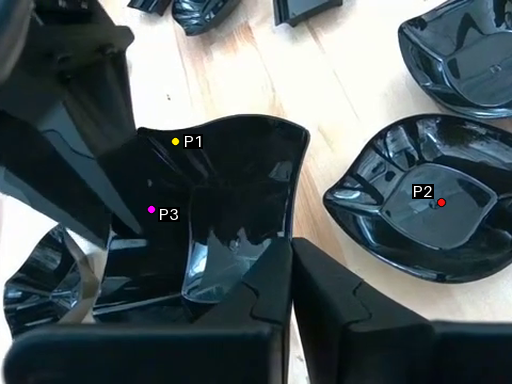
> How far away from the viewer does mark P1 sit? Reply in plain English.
Maybe 160 millimetres.
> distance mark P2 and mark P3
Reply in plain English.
Roughly 144 millimetres.
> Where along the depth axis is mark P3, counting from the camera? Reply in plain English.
Depth: 164 millimetres.
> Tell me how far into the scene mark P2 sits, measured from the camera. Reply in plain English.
Maybe 174 millimetres.
